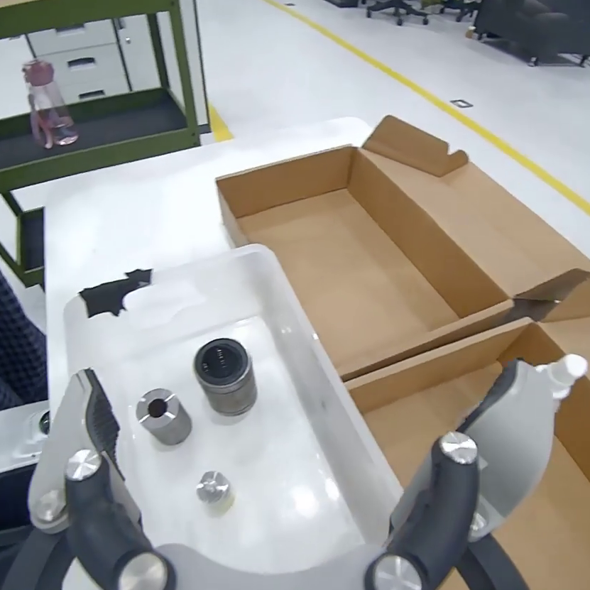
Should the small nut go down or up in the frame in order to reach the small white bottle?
Up.
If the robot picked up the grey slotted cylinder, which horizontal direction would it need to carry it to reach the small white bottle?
Right.
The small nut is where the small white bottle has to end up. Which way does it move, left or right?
Left.
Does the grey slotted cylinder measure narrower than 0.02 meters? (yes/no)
No.
